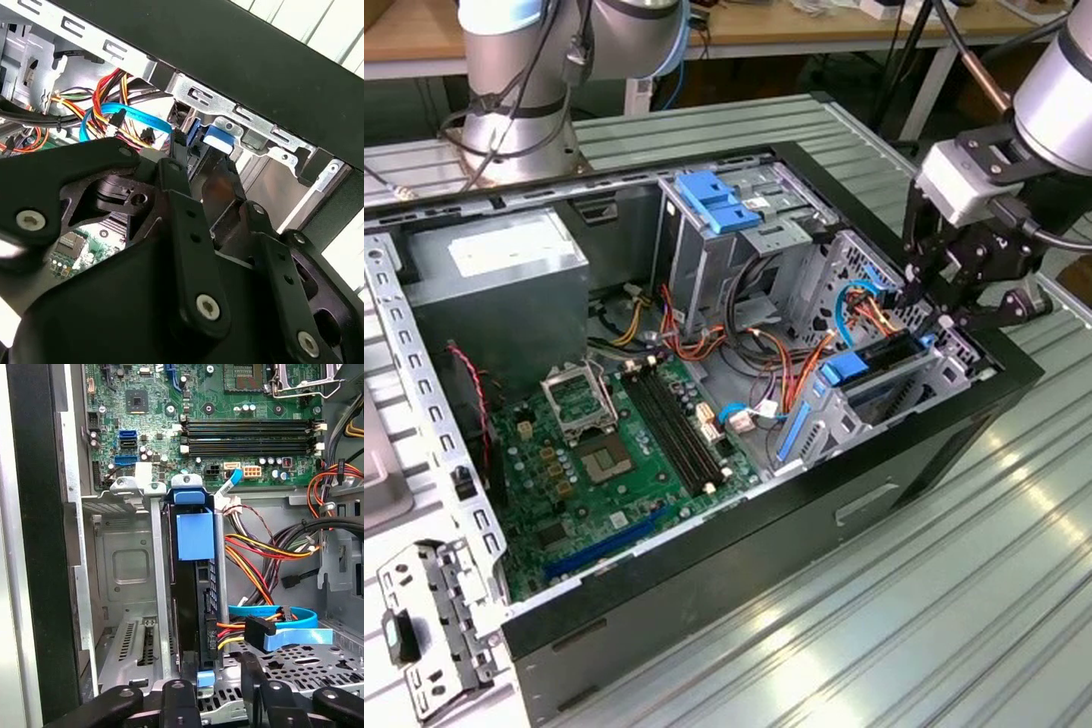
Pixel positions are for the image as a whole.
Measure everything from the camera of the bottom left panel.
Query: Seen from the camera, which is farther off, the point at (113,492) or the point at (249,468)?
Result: the point at (249,468)
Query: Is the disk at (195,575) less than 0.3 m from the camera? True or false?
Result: true
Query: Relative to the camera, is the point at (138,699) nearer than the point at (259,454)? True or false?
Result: true
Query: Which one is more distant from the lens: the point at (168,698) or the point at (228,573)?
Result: the point at (228,573)
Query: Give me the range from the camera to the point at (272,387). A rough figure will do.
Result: 0.31 m
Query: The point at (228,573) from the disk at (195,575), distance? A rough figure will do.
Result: 0.16 m
